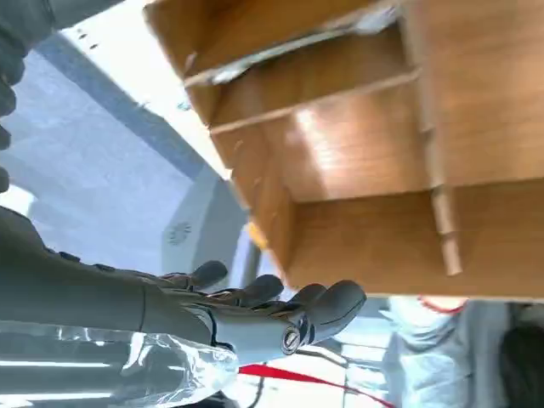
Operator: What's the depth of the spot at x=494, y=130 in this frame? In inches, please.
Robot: 7.3
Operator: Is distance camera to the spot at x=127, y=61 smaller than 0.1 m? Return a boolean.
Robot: False
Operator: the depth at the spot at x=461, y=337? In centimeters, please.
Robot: 61.4
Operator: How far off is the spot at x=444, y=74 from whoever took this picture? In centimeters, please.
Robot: 17.3
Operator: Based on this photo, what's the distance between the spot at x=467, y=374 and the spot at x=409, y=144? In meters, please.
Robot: 0.556
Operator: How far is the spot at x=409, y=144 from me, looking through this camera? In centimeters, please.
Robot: 20.4
